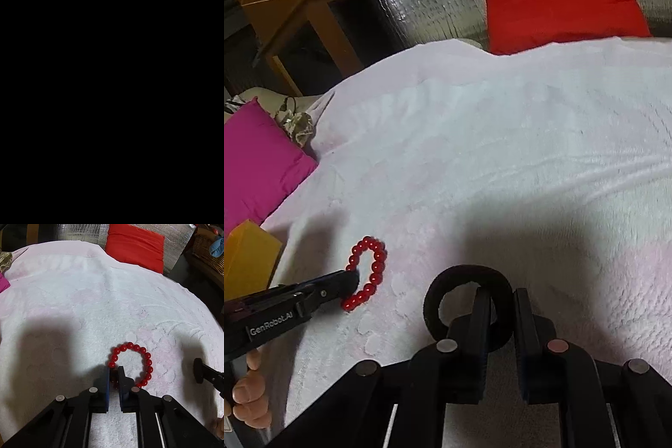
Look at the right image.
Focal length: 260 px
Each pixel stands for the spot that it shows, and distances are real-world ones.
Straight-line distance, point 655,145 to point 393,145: 12 in.
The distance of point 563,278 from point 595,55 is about 13 in.
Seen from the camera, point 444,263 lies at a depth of 7 in.
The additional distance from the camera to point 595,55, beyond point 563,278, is 6 in.
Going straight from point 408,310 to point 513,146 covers 6 in.
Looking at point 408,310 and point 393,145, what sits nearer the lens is point 408,310.
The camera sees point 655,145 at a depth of 6 in.
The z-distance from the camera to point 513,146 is 8 in.
